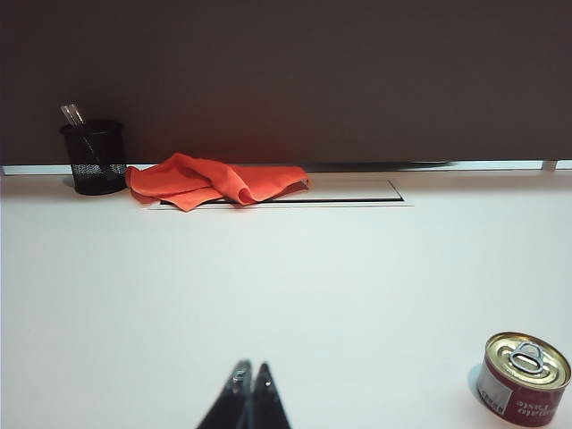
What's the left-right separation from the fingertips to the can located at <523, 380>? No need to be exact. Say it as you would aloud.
sixteen centimetres right
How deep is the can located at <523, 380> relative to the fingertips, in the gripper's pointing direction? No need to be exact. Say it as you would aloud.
twelve centimetres
